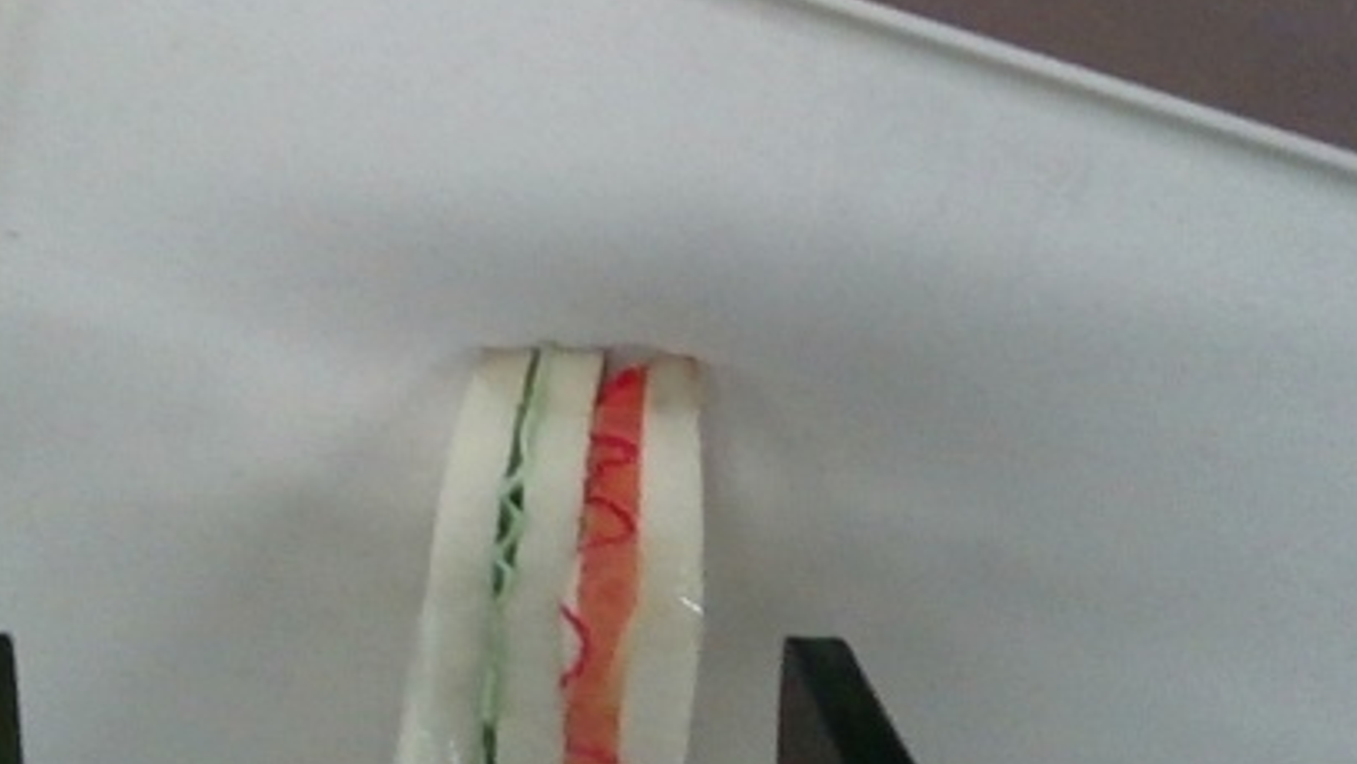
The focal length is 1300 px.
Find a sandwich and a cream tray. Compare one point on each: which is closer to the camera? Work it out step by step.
Sandwich: at (565, 692), depth ≈ 20.1 cm
Cream tray: at (168, 161), depth ≈ 26.9 cm
Comparison: 20.1 < 26.9
Closer: sandwich
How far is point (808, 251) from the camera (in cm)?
26.1
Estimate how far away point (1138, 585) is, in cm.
26.8
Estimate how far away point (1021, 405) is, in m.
0.263
